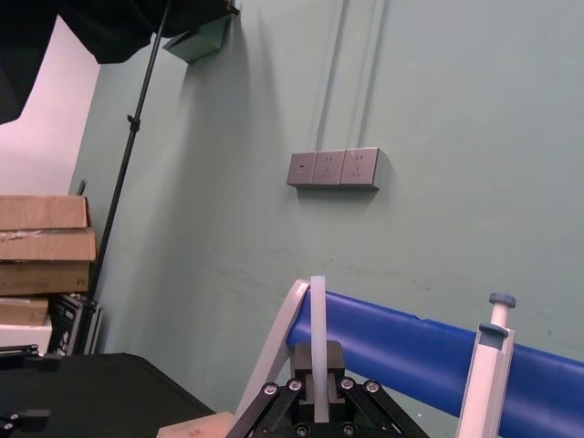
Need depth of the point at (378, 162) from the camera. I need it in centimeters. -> The depth is 80.1cm.
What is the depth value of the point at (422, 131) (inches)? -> 30.2in.
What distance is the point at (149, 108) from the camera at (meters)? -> Looks like 1.685m.
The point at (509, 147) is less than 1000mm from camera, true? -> yes
